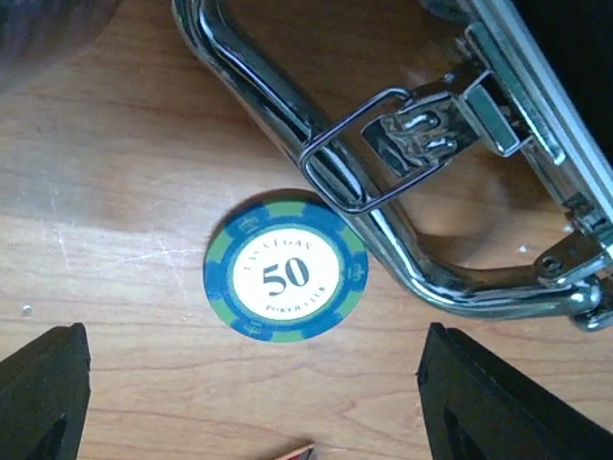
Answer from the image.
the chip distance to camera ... 12.3 centimeters
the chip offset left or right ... Right 0.7 centimeters
